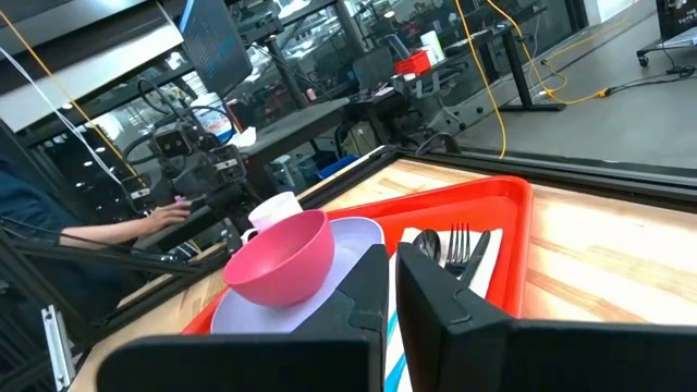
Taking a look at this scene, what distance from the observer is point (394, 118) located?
3.451 meters

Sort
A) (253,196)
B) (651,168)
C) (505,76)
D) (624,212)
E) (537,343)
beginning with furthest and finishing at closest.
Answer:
(505,76) > (651,168) > (253,196) > (624,212) > (537,343)

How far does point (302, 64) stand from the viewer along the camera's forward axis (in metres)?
3.525

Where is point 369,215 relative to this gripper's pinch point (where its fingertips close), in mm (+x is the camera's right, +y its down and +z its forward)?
(13, 12, 487)

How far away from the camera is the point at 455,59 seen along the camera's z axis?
8.030 feet

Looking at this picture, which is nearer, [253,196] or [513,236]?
[513,236]

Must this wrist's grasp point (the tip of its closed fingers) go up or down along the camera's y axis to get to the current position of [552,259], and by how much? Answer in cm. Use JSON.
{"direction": "down", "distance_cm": 4.1}

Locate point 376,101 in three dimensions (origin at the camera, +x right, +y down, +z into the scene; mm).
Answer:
(133, -627, 2323)

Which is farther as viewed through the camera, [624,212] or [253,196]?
[253,196]

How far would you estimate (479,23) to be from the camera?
278.3 centimetres

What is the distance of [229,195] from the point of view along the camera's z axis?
692 millimetres

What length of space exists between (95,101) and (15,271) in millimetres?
3206

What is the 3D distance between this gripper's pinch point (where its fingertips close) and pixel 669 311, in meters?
0.254

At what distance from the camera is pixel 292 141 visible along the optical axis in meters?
1.059

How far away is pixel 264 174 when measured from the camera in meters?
1.022

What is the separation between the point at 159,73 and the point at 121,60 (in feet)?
1.015

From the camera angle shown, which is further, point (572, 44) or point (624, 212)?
point (572, 44)

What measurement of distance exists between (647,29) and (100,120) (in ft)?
17.126

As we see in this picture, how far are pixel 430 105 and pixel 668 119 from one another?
75.12 inches

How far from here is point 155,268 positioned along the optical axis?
0.693 meters

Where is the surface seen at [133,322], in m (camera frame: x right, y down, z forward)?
(-0.429, 0.243, 0.673)

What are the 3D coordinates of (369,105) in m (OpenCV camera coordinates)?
(0.092, -0.616, 2.361)

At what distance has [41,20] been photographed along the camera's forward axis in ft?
9.257

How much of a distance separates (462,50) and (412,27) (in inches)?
53.64

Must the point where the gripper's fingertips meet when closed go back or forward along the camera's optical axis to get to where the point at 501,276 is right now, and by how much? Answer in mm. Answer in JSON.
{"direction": "forward", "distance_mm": 220}

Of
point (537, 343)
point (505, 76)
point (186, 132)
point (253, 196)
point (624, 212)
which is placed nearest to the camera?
point (537, 343)

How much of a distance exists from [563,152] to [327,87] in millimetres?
2297
